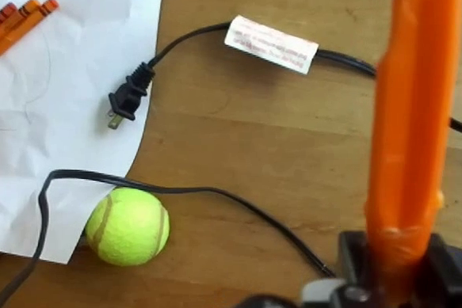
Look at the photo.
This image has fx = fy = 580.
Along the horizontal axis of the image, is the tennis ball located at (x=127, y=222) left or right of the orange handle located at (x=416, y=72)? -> Left
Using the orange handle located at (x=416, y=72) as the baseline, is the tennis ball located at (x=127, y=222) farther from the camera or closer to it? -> Farther
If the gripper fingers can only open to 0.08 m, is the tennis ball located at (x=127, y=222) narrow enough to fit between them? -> Yep
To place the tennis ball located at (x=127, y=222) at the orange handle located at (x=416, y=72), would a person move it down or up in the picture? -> Up
